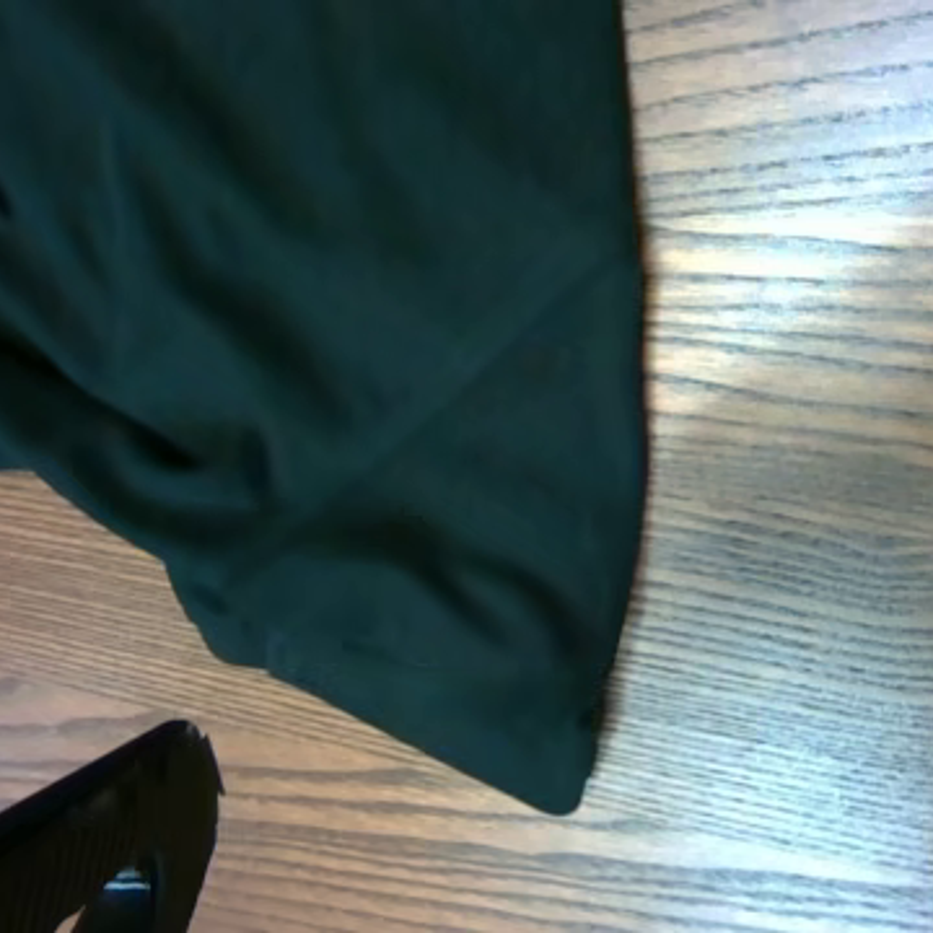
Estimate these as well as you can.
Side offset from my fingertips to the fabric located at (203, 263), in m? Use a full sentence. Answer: The lateral shift required before the jaws line up with the fabric located at (203, 263) is 0.108 m left.
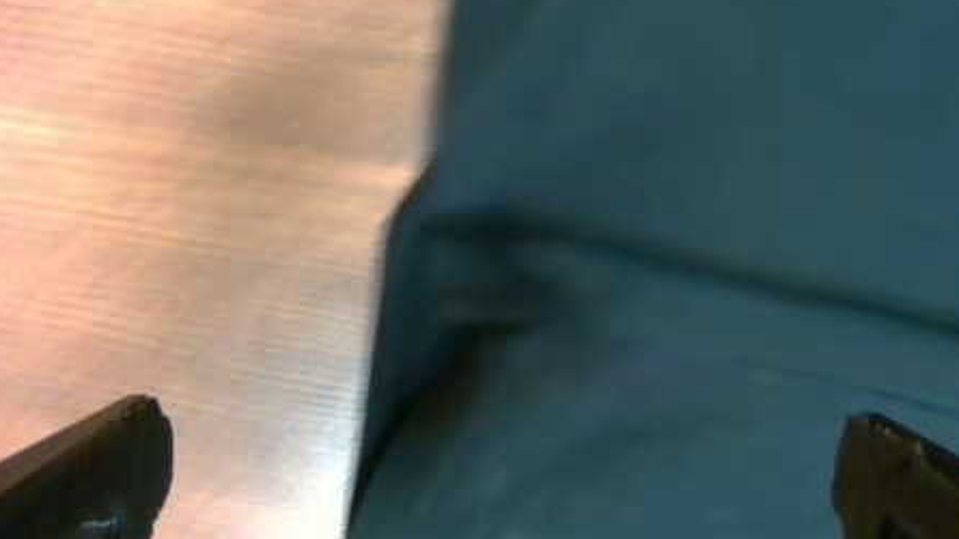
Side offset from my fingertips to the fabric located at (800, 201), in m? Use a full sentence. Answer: The lateral shift required before the jaws line up with the fabric located at (800, 201) is 0.101 m right.
